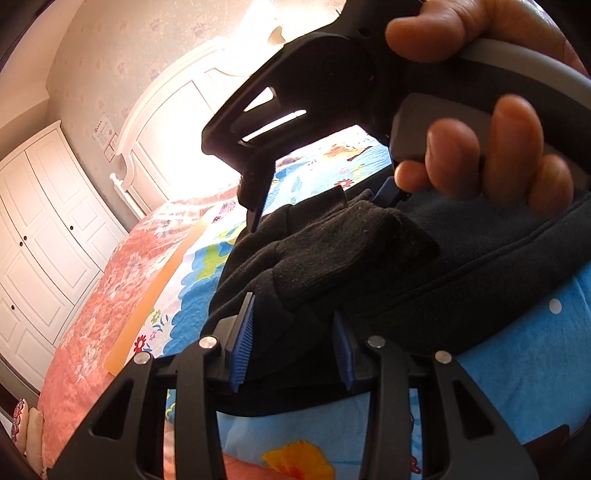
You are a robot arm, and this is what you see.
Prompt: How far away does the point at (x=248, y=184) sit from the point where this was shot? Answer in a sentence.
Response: The depth is 11.5 centimetres.

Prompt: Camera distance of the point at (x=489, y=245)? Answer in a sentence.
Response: It's 9.7 centimetres away.

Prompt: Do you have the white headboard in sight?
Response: yes

